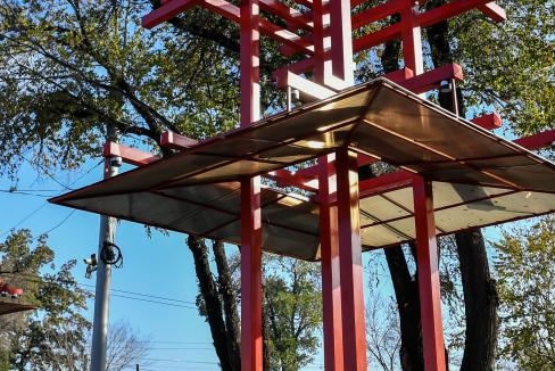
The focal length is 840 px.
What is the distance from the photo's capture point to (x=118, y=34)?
55.2 ft

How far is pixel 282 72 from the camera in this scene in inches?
219

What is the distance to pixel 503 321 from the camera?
2481 centimetres

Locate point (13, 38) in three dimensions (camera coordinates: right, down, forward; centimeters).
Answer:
(-500, -279, 1622)

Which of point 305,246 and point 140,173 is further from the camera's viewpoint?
point 305,246

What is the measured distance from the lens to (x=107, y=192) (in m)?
6.63

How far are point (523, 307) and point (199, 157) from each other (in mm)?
20552

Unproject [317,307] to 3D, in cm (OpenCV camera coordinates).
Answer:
(237, 713, 4888)

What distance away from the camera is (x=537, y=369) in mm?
24011

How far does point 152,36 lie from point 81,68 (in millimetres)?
1523

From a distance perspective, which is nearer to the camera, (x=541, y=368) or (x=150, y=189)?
(x=150, y=189)

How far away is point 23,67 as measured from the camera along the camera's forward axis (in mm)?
16307

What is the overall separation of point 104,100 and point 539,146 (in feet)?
36.8

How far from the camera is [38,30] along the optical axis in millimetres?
16019

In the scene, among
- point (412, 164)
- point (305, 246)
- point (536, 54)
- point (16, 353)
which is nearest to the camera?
point (412, 164)

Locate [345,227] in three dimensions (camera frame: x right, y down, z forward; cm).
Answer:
(49, 30, 603)

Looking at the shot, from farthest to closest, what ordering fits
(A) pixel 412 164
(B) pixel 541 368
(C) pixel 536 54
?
(B) pixel 541 368 → (C) pixel 536 54 → (A) pixel 412 164

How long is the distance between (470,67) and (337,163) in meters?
8.02

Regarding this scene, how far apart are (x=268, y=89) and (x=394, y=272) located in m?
4.76

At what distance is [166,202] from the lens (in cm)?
718

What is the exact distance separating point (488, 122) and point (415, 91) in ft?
2.25

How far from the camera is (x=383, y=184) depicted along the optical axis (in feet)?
24.5

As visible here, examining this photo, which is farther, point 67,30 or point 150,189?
point 67,30
